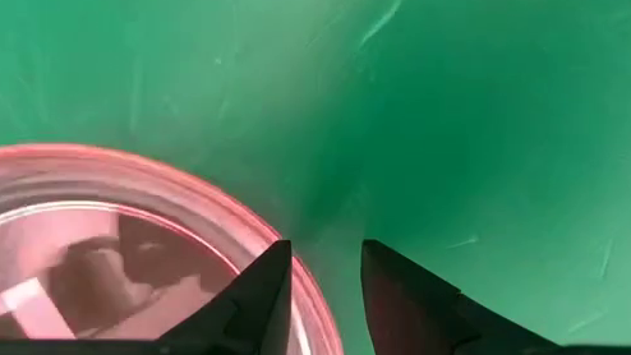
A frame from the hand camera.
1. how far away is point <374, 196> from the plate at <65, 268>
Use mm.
~101 mm
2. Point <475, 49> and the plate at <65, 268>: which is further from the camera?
the plate at <65, 268>
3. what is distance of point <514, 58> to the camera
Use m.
~0.10 m
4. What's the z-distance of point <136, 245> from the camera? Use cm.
~13 cm
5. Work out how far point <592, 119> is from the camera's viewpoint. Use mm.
~103 mm
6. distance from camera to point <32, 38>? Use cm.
~11 cm
